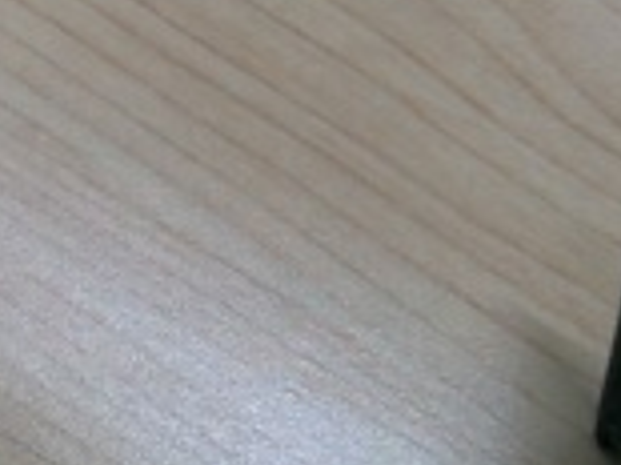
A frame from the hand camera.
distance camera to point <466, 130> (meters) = 0.12
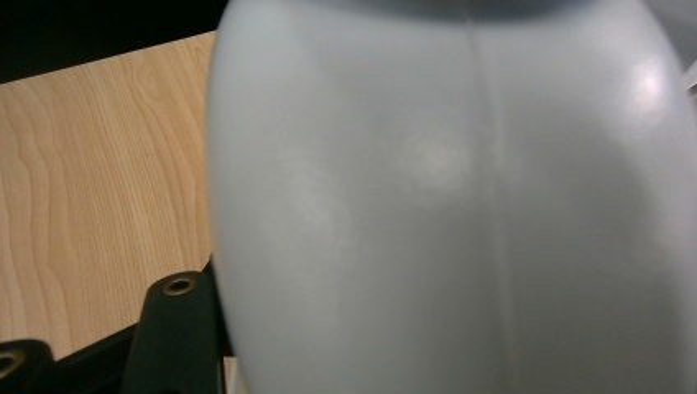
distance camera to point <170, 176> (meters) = 0.31
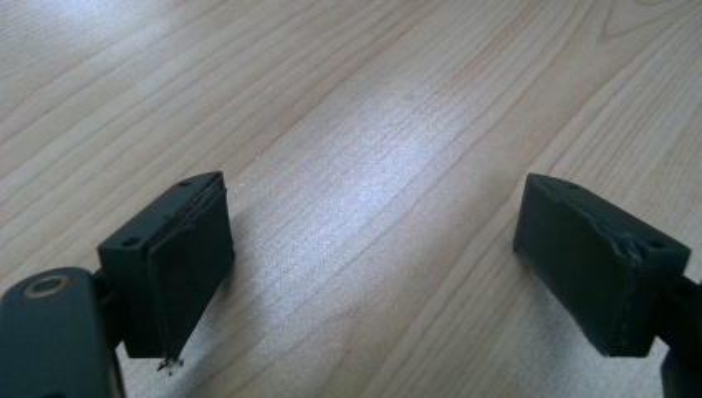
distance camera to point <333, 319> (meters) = 0.09
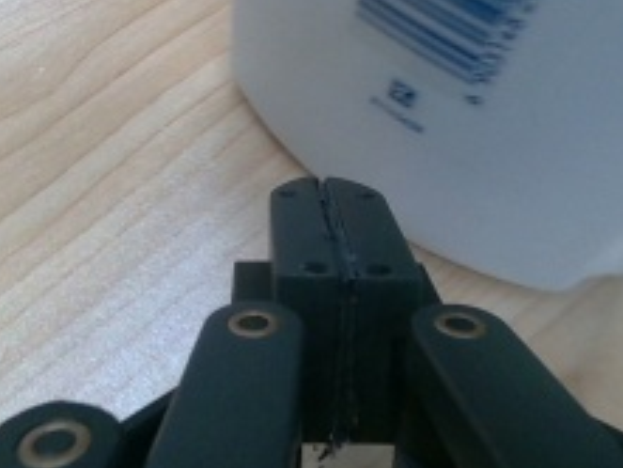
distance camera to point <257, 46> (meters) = 0.12
